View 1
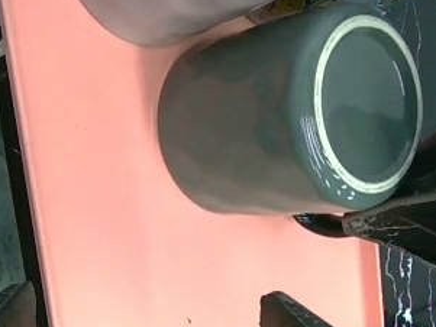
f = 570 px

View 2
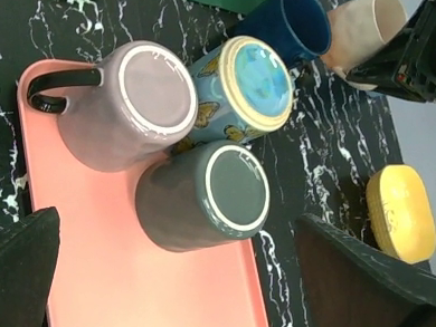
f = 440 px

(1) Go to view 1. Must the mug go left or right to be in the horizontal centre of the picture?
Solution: left
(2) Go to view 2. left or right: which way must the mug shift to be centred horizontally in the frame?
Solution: right
